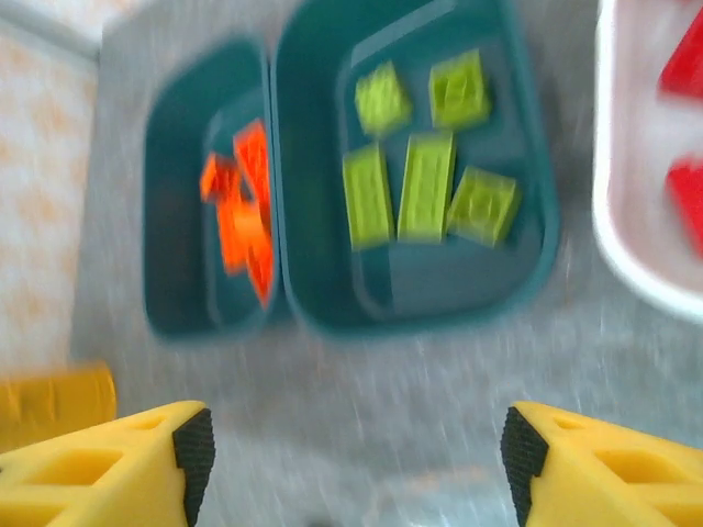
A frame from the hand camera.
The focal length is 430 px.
So how far away from us is the point at (387, 253) in this picture?
Estimated at 30.5 cm.

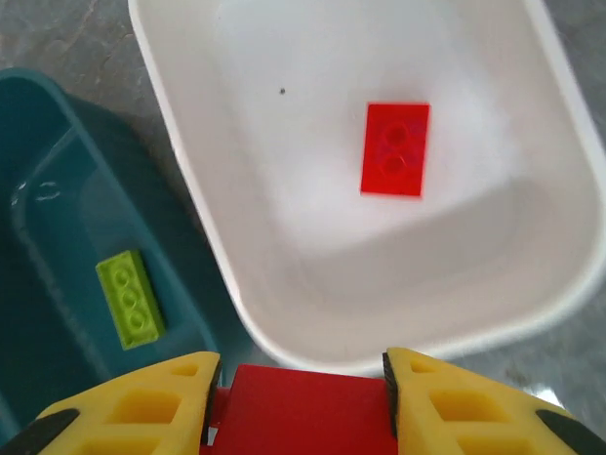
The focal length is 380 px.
So how far away from us is the point at (129, 245) in this picture?
Estimated at 28.0 cm.

